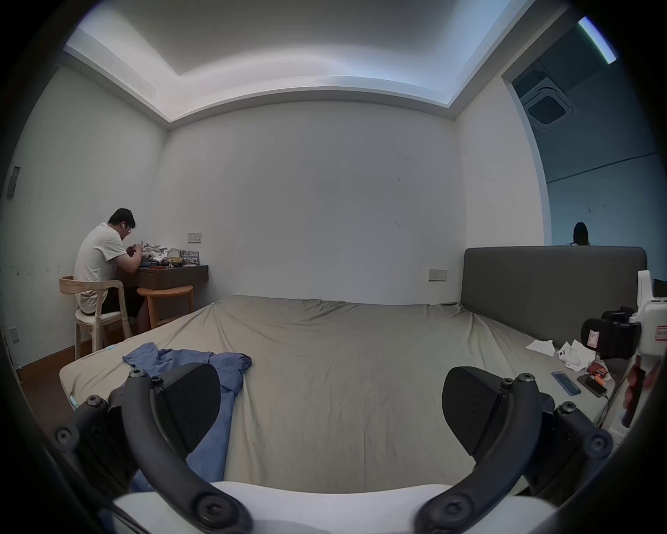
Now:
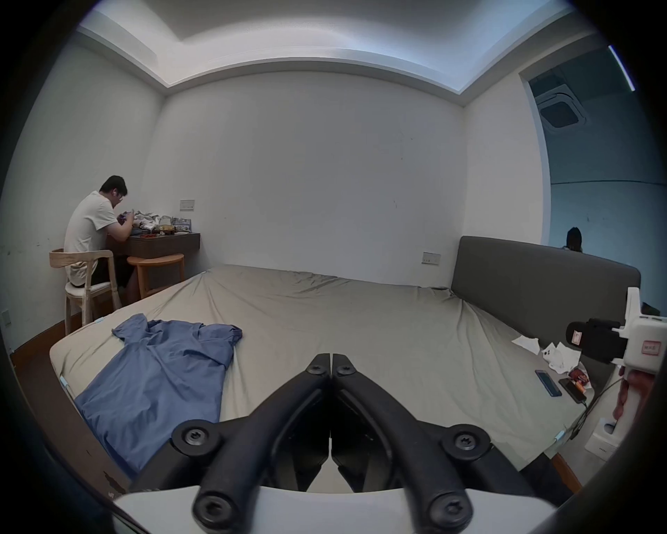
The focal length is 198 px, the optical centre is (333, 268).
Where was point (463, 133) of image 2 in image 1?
[456, 146]
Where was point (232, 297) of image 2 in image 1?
[241, 326]
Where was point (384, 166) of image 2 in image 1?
[383, 188]
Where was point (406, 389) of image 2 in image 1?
[419, 408]
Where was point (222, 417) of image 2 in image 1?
[231, 441]
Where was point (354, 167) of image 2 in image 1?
[353, 192]
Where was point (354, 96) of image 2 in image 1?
[347, 122]
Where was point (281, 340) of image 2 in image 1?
[290, 367]
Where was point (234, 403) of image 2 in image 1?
[244, 427]
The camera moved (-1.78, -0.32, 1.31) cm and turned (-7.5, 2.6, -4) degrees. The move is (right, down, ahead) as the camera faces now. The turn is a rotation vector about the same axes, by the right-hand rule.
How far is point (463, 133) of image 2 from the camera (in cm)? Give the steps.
Match in image 1: (456, 146)
Lens distortion: too large to triangulate
Depth by eye ≈ 133.5 cm
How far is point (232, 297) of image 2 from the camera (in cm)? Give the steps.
Match in image 1: (241, 326)
Lens distortion: too large to triangulate
Depth by eye ≈ 89.2 cm
